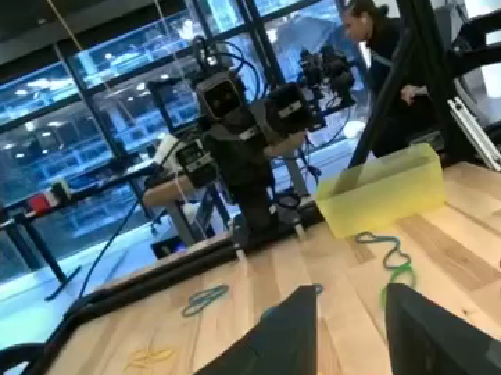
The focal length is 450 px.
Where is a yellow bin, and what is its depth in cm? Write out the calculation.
Pixel: (386, 189)
Opposite edges: (322, 214), (442, 169)
Apparent size = √((442 − 322)² + (214 − 169)²) = 128 px
Physical size ≈ 18.0 cm
Depth = focal length × physical size / apparent size = 450 × 18.0 / 128 = 63.3 cm
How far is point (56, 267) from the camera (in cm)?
415.0
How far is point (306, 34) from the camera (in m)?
3.951
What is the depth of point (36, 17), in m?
3.889
